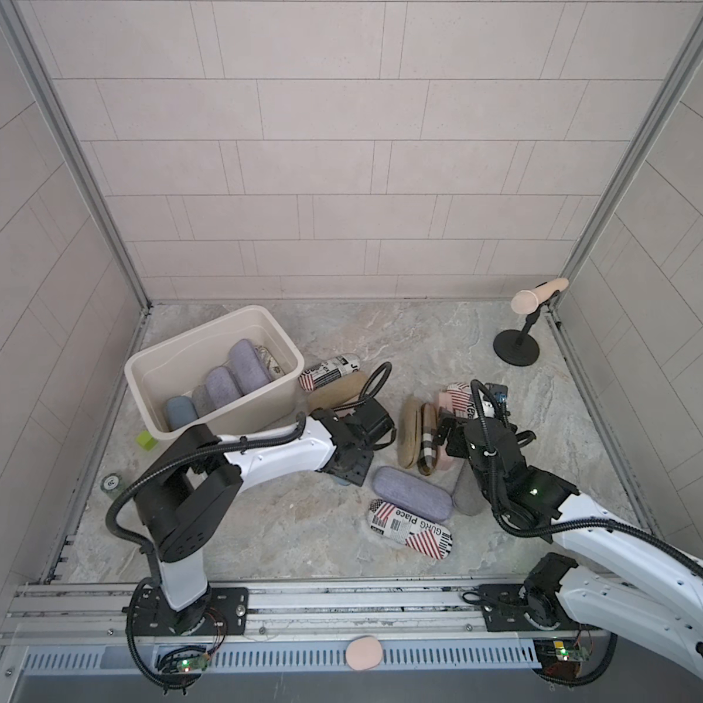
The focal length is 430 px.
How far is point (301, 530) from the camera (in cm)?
83.2
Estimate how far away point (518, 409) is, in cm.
100.8
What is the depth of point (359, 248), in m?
1.138
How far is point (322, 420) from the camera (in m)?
0.638
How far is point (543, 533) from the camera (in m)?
0.577
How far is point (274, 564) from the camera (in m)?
0.794
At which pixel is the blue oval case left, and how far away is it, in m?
(180, 409), 0.961 m
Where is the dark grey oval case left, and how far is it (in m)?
(202, 401), 0.975 m
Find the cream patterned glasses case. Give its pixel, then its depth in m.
(272, 368), 0.991 m
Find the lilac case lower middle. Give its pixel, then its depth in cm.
(223, 389), 94.4 cm
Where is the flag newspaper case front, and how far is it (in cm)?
(429, 538), 79.2 cm
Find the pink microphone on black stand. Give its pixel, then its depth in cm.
(520, 348), 110.2 cm
